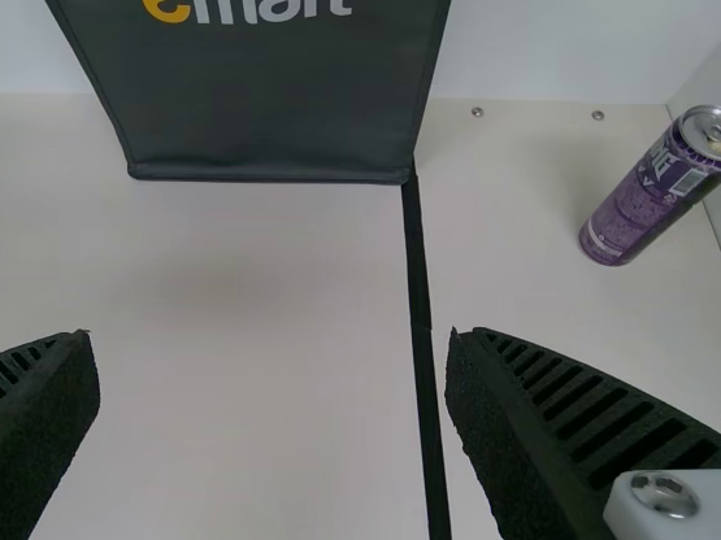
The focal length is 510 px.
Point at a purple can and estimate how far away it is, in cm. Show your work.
Location: (678, 171)
Opposite edges: (638, 164), (685, 211)
Span in the image = sqrt((685 - 638)^2 + (211 - 164)^2) = 66 px
Physical span: about 5.3 cm
Distance = focal length * physical span / span in the image = 510 * 5.3 / 66 = 41.0 cm
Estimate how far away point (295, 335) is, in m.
0.46
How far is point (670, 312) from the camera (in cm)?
48.0
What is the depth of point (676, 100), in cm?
57.9
